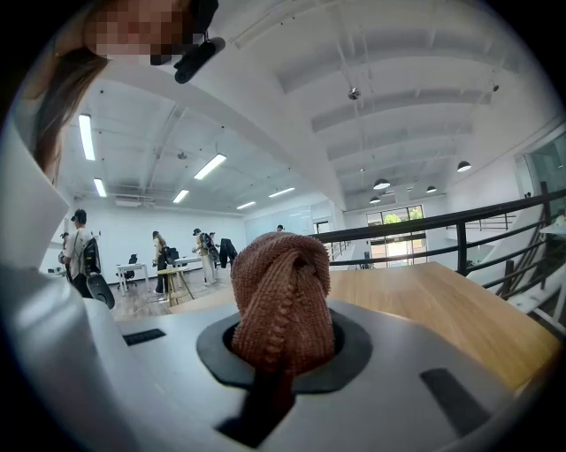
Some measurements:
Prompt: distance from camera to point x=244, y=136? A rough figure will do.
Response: Close to 1.28 meters.

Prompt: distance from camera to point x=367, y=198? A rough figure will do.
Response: Close to 6.30 meters.

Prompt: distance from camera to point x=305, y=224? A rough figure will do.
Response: Close to 6.19 meters.

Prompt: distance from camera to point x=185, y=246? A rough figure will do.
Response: Close to 5.49 meters.

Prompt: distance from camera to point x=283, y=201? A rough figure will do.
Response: Close to 6.50 meters.

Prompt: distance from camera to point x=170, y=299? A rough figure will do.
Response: Close to 1.79 meters.

